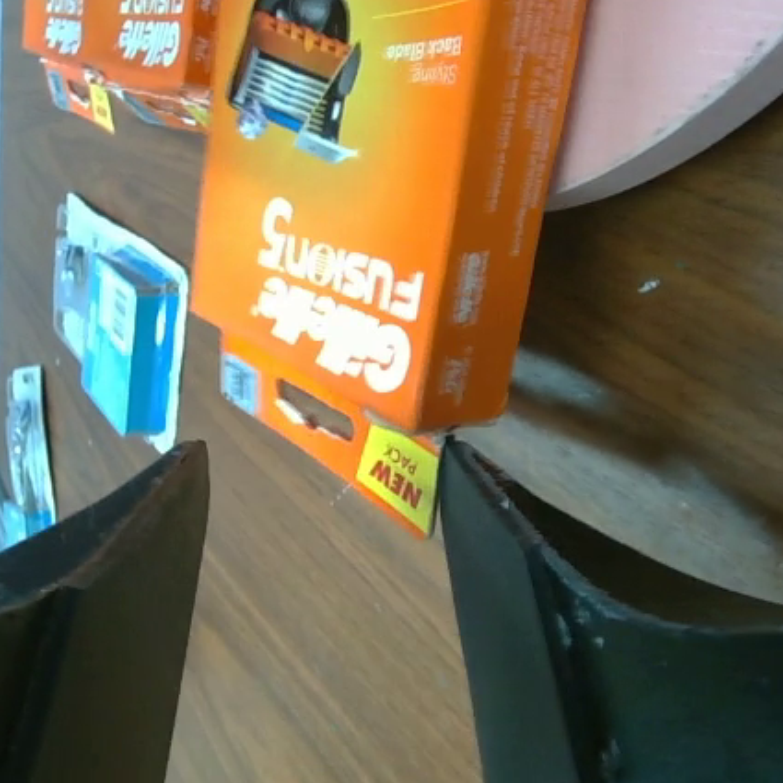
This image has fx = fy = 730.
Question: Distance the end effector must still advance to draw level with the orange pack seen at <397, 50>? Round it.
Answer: Around 0.05 m

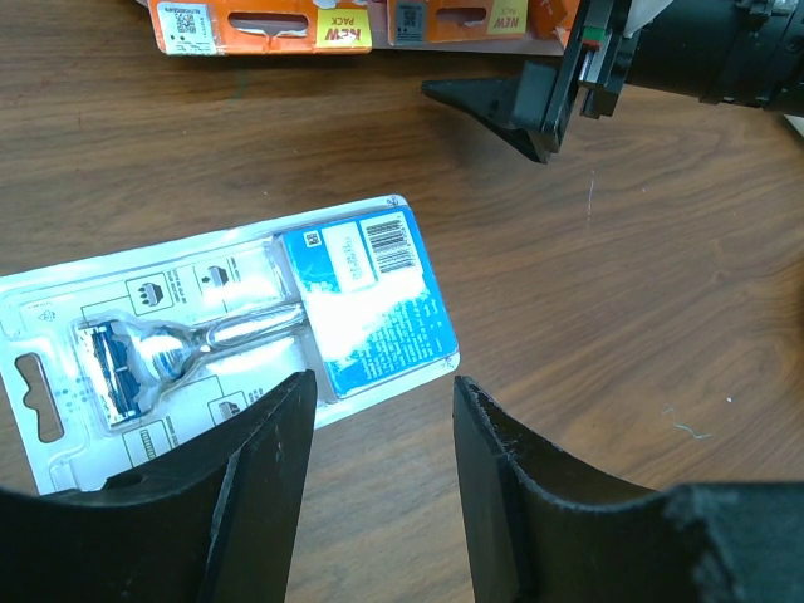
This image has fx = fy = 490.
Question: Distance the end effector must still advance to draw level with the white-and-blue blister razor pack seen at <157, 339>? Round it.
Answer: Around 0.04 m

